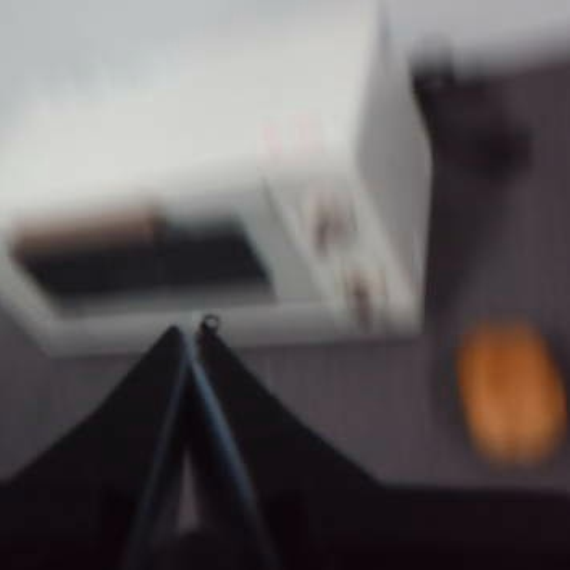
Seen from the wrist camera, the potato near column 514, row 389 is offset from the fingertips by 20.8 centimeters right.
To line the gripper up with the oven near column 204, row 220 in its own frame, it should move 1.0 centimeters right and 12.9 centimeters down.
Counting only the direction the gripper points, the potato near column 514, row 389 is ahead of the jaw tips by 28.0 centimeters.
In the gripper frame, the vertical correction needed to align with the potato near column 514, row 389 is 21.1 centimeters down.
